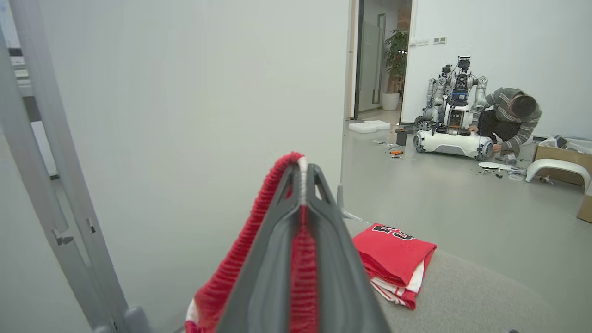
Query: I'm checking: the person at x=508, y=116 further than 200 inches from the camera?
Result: no
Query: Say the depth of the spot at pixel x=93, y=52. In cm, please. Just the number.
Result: 40.1
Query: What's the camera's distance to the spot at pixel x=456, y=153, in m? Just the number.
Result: 2.050
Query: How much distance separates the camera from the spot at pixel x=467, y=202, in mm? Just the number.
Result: 1473
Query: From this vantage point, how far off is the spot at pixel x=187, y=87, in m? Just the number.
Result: 0.539
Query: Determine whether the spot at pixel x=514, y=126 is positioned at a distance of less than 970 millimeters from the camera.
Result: no
